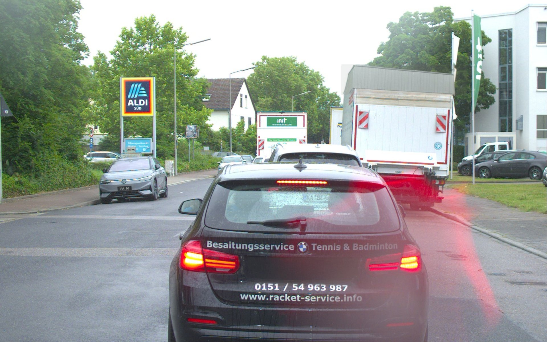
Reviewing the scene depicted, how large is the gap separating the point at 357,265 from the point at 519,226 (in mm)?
15892

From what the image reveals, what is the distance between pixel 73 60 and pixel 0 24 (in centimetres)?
720

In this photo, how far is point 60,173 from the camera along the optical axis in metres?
36.2

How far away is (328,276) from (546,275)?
7593 mm

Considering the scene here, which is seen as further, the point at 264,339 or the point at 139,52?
the point at 139,52

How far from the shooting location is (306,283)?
5.99 metres

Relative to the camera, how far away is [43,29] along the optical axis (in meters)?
30.9

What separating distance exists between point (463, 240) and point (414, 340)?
1205 cm

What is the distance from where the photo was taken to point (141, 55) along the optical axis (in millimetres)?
72019

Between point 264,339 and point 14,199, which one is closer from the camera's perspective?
point 264,339

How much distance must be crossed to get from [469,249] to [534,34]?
6522 cm

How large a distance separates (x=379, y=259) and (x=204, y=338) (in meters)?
1.17

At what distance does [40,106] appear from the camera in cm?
3676

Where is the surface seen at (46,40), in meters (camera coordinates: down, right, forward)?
(-4.93, -8.79, 38.15)

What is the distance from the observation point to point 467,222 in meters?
22.7

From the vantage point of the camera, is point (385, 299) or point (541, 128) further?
point (541, 128)

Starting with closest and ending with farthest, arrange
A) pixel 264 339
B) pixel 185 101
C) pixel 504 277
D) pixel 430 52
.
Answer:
1. pixel 264 339
2. pixel 504 277
3. pixel 185 101
4. pixel 430 52

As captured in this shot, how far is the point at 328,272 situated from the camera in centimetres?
605

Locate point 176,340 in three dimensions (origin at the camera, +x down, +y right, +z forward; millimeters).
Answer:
(1138, -629, 6471)

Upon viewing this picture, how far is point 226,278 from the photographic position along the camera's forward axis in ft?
19.6

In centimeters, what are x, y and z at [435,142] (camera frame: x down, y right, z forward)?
(-63, 420, 2500)

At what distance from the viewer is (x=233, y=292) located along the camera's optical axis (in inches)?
236

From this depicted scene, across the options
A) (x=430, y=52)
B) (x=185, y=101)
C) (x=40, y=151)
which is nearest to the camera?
(x=40, y=151)
